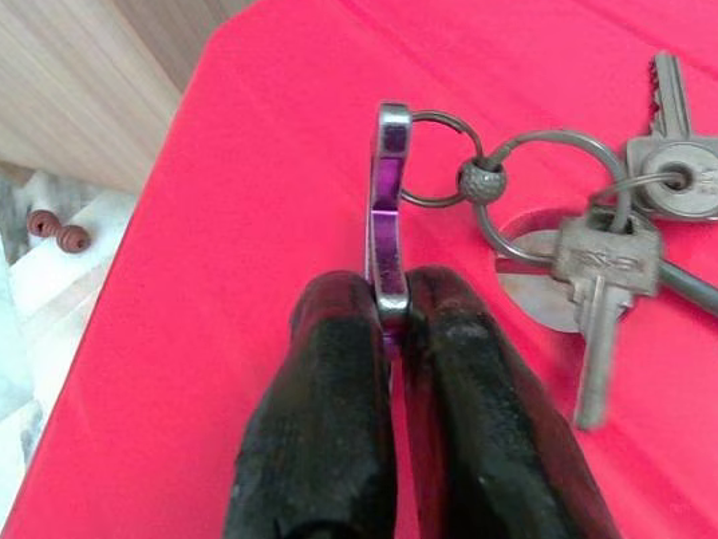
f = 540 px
The distance between the lens and the purple carabiner @ (390,205) is 0.108 m.
The point at (529,311) appears at a camera distance of 0.117 m.
The z-distance from the camera to the point at (405,90) is 0.164 m.
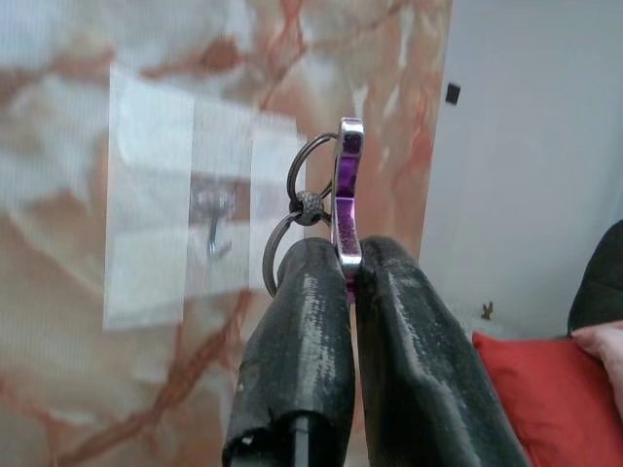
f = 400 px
The distance between the lens and the red cushion @ (531,375) is 0.822 m.
The taped hook @ (214,218) appears at a camera distance of 0.184 m.
The z-distance from the camera to the point at (190,53) is 0.166 m.
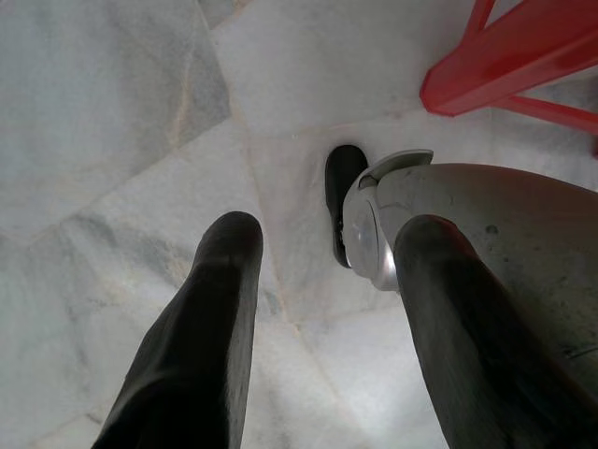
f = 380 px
The distance between the lens and the marble floor @ (112,139) is 0.627 m.
The point at (570,328) appears at a camera distance of 0.091 m.
The z-distance from the camera to the point at (287,175) is 0.626 m.
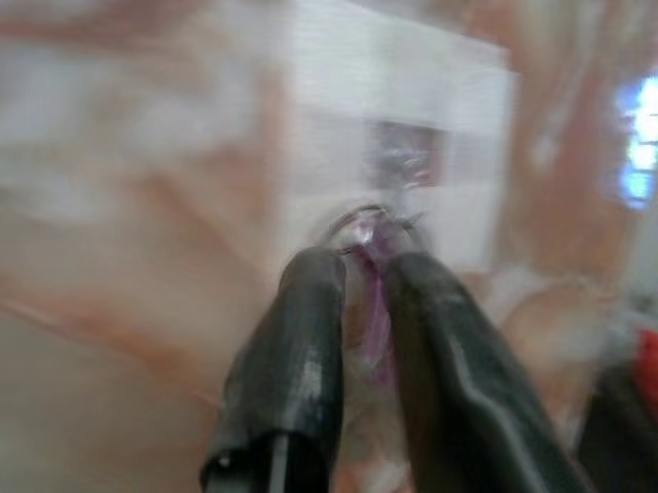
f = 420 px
The distance between the lens and the point at (212,220) is 0.121 m.
The point at (215,192) appears at a camera distance of 0.120 m.
The z-distance from the camera to the point at (442,192) is 0.161 m.
